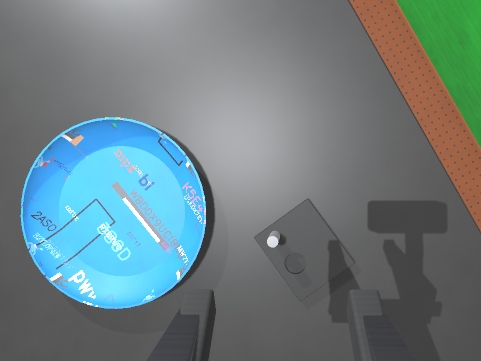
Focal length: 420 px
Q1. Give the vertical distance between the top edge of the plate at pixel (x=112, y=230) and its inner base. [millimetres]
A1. 23

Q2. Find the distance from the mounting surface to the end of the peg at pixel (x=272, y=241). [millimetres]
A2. 38

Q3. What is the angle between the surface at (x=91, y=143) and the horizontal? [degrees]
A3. 32

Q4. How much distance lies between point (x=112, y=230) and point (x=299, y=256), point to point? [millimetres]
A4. 209

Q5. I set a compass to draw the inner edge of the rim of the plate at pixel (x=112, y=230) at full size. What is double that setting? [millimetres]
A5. 198

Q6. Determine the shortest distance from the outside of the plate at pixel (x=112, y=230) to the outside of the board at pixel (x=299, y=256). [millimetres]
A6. 53

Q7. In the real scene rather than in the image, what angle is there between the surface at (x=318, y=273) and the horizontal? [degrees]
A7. 0

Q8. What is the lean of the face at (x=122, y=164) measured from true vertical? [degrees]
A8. 90

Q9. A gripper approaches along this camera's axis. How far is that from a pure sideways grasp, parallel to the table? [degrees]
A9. 82

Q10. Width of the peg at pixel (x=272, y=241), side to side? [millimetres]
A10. 11

